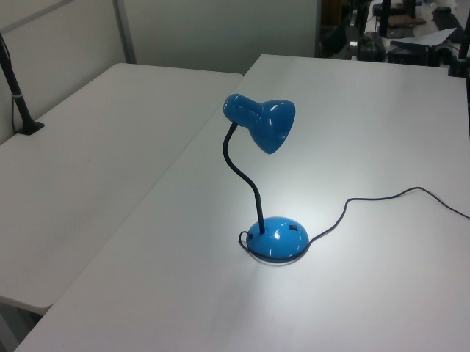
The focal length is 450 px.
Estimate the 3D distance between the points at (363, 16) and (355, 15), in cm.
2.5
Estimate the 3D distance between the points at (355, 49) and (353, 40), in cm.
3.0
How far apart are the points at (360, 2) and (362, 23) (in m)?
0.053
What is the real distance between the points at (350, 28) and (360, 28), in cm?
4.9
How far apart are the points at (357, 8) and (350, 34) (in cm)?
5.4
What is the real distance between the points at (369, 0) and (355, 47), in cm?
11.4
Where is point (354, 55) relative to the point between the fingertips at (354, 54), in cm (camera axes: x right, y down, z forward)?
-0.1, 0.3, -0.6
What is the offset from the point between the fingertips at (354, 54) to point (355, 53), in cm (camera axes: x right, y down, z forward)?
-0.1, 0.2, -1.5
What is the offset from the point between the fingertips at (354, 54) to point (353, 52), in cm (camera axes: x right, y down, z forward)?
-0.6, -0.1, -1.6
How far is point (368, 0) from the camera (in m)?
0.935
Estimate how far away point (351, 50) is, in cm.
103.0
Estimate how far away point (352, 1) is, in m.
0.942
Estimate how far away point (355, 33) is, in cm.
96.5
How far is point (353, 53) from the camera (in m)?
1.032
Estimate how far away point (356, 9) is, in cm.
94.8
